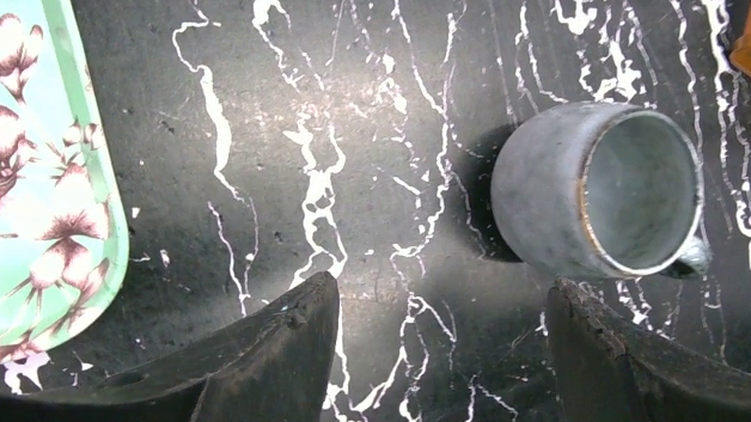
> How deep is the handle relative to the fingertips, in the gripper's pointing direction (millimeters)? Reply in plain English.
Something like 138 millimeters.
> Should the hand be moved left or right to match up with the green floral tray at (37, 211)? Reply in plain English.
Easy: left.
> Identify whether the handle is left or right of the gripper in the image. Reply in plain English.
Pretty sure it's right.
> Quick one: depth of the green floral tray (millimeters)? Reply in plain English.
About 212 millimeters.
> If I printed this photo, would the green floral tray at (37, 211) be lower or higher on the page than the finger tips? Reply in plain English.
The green floral tray at (37, 211) is higher in the photo.
